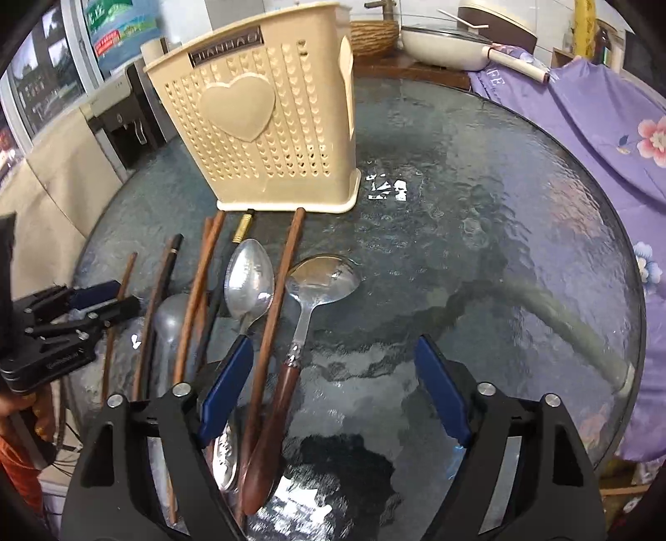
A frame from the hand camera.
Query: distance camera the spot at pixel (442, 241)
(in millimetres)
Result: Roughly 177 mm.
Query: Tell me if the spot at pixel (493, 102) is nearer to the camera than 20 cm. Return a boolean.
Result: False
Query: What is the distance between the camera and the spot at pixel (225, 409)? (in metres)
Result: Roughly 0.07 m.
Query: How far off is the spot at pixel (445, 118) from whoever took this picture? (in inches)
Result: Roughly 12 in.
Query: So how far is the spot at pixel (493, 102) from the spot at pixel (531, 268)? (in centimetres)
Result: Roughly 42 cm.
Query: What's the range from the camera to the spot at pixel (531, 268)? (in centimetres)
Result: Roughly 15 cm.
